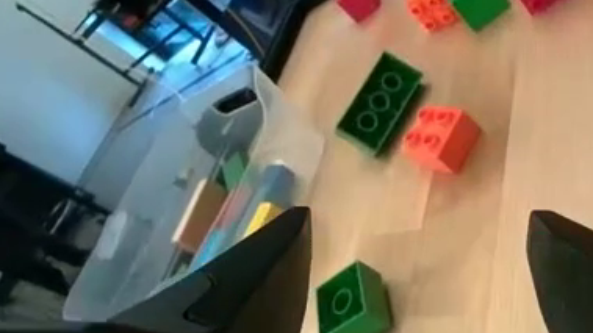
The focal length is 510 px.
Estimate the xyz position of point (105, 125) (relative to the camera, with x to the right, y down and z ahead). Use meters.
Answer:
(-1.786, -0.391, 5.036)

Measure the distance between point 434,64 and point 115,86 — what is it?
5.18 metres

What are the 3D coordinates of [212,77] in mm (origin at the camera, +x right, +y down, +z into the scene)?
(-629, -680, 3933)

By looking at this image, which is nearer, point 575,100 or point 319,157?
point 575,100

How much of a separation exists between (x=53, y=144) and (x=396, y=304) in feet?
16.26

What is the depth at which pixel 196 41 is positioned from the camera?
4.80 m

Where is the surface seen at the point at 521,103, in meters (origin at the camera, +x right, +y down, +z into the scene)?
(0.123, -0.034, 0.263)

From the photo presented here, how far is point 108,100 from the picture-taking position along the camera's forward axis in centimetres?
508.8

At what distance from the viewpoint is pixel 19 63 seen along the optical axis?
4.61 m

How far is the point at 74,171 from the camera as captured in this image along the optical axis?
15.770 feet

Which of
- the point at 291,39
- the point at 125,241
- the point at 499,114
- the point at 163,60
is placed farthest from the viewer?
the point at 163,60

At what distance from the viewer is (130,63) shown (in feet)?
17.26

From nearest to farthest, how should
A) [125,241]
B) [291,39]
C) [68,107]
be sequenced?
[125,241] → [291,39] → [68,107]

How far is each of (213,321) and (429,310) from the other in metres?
0.20

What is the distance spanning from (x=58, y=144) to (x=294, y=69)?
4.70 metres

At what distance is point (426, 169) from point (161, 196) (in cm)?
25.7

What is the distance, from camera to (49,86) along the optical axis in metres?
4.74

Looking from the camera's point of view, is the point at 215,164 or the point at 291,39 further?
the point at 291,39

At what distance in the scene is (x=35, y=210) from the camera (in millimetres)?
3353

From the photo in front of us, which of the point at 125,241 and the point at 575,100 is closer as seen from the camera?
the point at 575,100

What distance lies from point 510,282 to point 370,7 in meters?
0.32

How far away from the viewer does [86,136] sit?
491.8cm

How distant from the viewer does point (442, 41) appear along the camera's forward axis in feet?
1.16
